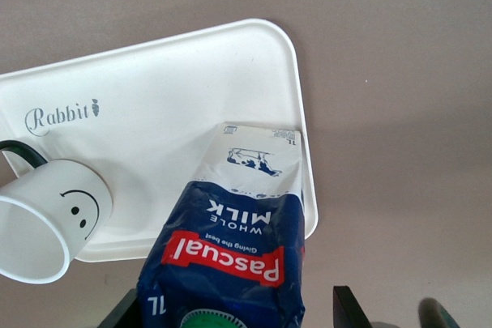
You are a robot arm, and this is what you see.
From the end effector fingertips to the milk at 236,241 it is 0.03 m.
